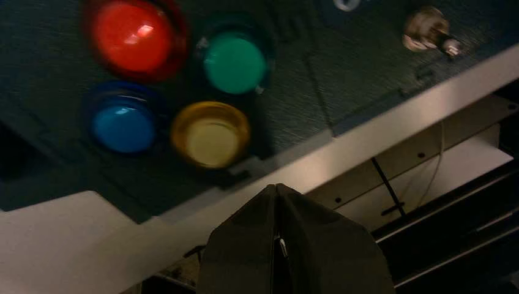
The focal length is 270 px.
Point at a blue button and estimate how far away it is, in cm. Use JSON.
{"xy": [123, 127], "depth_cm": 9.9}
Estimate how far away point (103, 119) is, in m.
0.10
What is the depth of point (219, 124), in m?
0.11
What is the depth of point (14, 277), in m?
0.26
